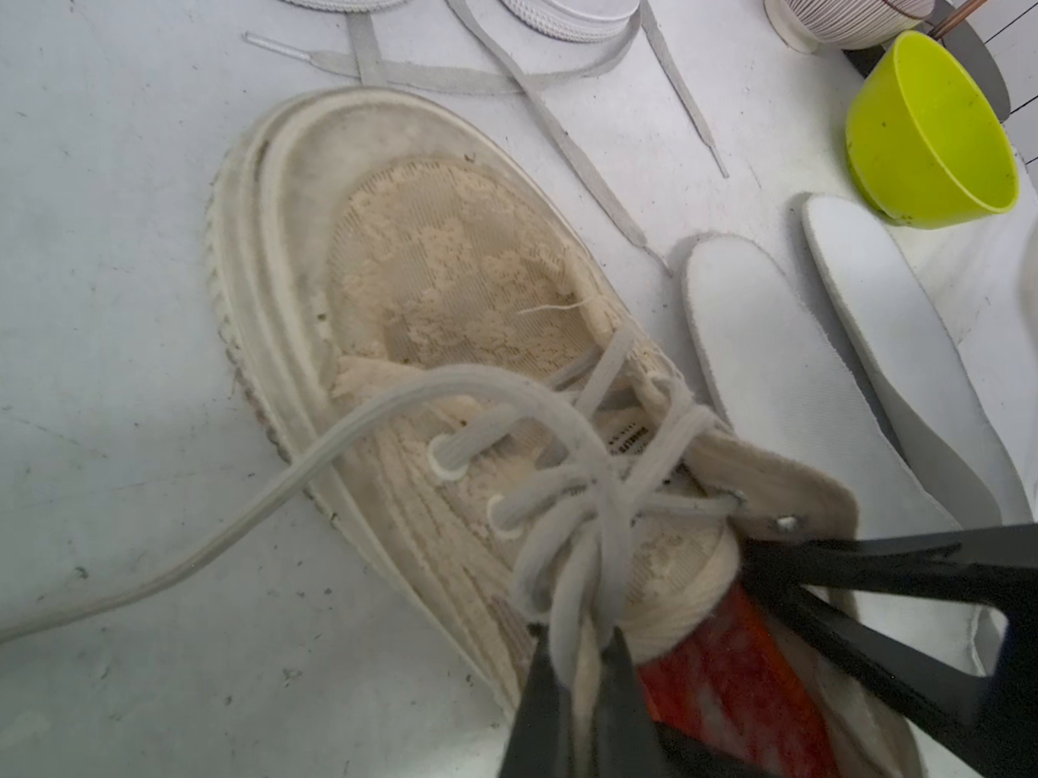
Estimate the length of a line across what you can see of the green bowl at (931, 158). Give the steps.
Physical size ≈ 9.5 cm
Edge pixels: (878, 63), (964, 220)
Size in pixels = √((964 − 878)² + (220 − 63)²) = 179 px
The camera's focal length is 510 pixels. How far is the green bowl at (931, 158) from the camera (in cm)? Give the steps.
Distance = focal length × physical size / size in pixels = 510 × 9.5 / 179 = 27.1 cm
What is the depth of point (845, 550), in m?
0.13
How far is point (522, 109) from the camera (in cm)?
20.7
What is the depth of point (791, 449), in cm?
20.2
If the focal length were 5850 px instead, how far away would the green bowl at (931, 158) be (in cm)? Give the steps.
Distance = focal length × physical size / size in pixels = 5850 × 9.5 / 179 = 310.5 cm
